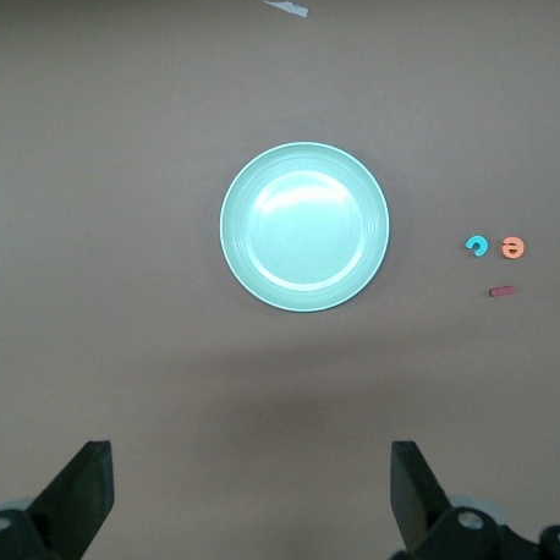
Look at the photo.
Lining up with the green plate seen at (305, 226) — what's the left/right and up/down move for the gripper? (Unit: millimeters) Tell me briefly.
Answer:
Move 37 millimetres to the right and 80 millimetres up.
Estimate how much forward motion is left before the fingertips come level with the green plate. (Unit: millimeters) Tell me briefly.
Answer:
Around 415 millimetres forward.
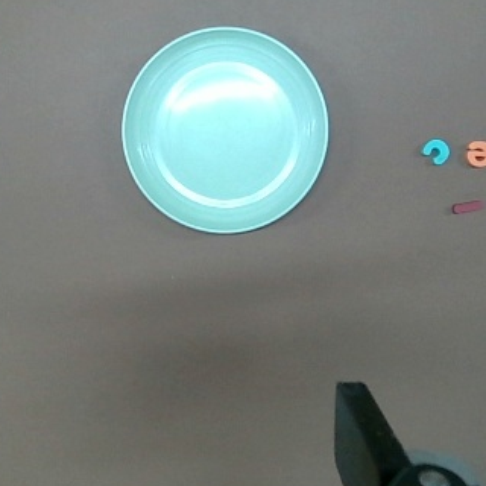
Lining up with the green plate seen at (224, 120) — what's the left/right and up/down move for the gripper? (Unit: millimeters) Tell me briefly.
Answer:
Move 33 millimetres to the right and 76 millimetres up.
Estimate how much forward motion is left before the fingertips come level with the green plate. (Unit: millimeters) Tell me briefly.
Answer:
Around 424 millimetres forward.
